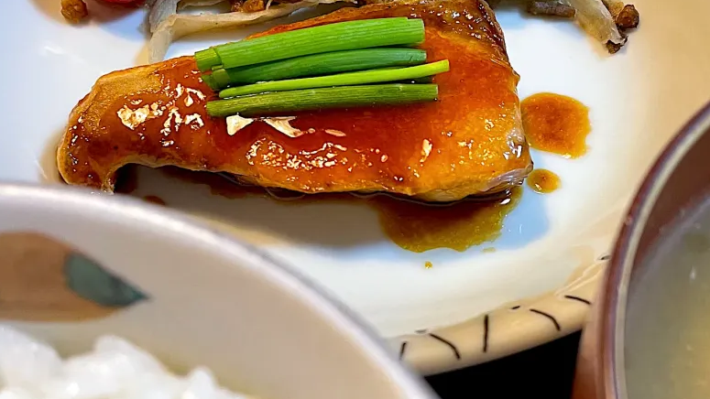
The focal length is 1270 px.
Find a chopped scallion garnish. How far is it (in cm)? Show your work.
Location: (323, 98)
Opposite edges: (208, 107), (437, 91)
Size in pixels = sqrt((437 - 208)**2 + (107 - 91)**2) = 230 px
Actual size ~ 4.5 cm
Distance from the camera = focal length * actual size / size in pixels = 1270 * 4.5 / 230 = 24.8 cm
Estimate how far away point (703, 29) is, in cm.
27.5
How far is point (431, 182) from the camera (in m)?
0.241
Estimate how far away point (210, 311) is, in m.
0.165
